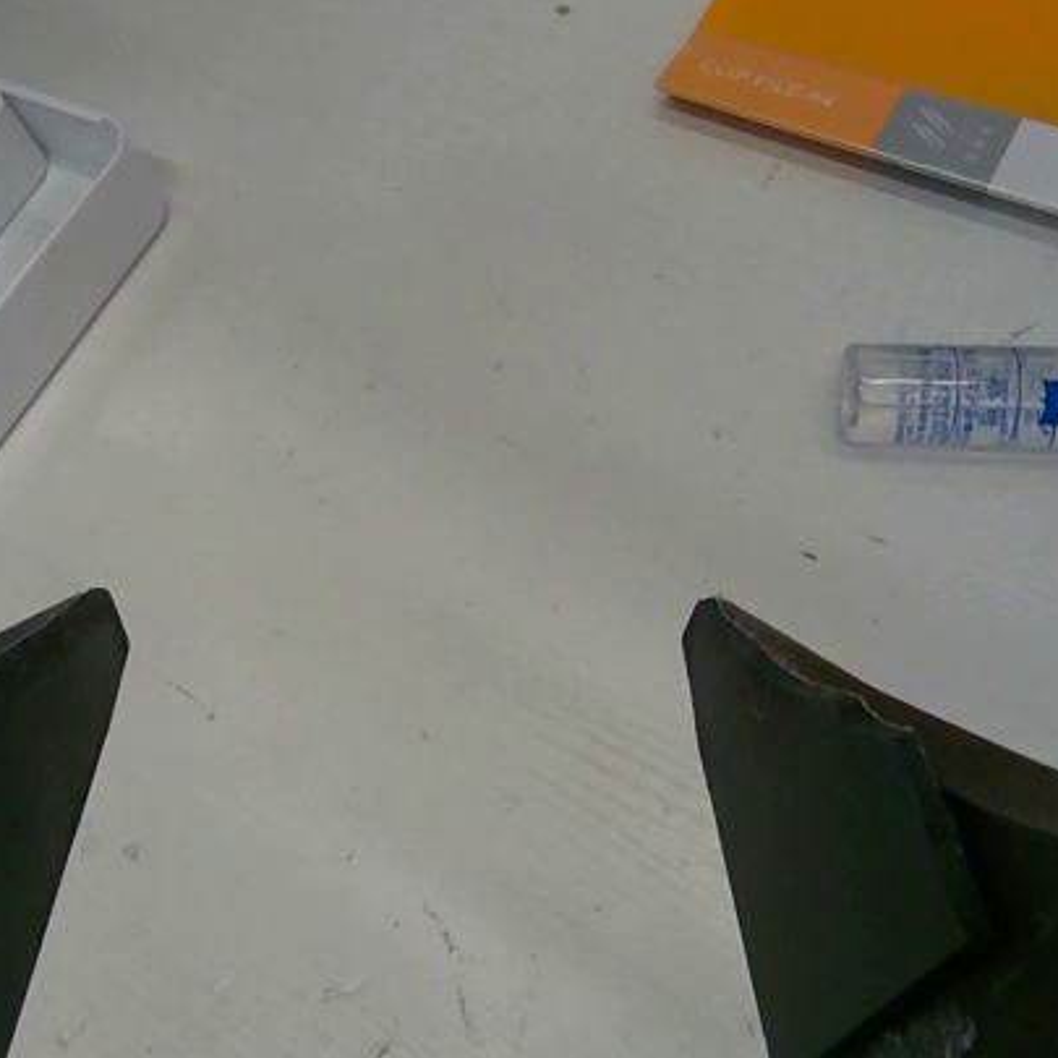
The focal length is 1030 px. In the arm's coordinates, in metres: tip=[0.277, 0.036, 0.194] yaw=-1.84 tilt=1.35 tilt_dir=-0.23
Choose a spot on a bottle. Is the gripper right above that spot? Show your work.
Bottle: pixel (993, 398)
Where the gripper would land: (516, 827)
Error right in the picture: about 0.150 m
Error up in the picture: about 0.117 m
Picture right, in the arm's axes = (cos(yaw), sin(yaw)) = (cos(-1.84), sin(-1.84)) = (-0.266, -0.964)
Picture up, in the arm's axes = (-sin(yaw), cos(yaw)) = (0.964, -0.266)
Move = error right * picture right + error up * picture up = 0.150 * (-0.266, -0.964) + 0.117 * (0.964, -0.266) = (0.073, -0.176) m
Target = tip + move = (0.277, 0.036) + (0.073, -0.176) = (0.350, -0.140) m
Length of the move = sqrt(0.073^2 + (-0.176)^2) = 0.191 m
Lined up (within 0.02 m)? 0.191 >= 0.02, so no
